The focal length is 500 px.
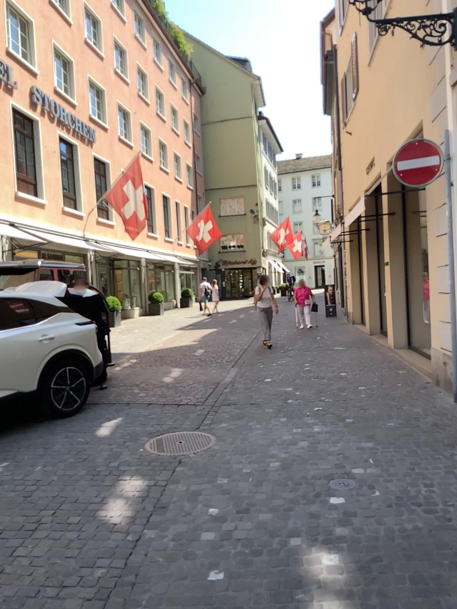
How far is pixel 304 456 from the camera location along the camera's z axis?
4352 mm

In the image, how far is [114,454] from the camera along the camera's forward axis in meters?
4.67

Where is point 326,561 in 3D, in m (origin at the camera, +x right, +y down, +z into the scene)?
(0.53, 1.41, 2.74)

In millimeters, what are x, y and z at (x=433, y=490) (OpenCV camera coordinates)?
(1426, 1312, 3521)

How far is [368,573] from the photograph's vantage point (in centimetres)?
261

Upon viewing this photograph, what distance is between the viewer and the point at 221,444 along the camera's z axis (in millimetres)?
4820

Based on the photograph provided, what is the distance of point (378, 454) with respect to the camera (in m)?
4.27

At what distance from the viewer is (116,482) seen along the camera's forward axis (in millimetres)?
4031

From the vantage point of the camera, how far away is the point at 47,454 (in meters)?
4.76

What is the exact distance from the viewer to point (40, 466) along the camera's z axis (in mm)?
4469

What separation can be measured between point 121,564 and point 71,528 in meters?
0.60

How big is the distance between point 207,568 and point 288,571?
17.6 inches

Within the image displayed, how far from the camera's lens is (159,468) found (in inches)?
169

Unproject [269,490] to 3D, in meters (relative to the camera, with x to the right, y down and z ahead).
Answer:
(0.29, 1.39, 3.74)
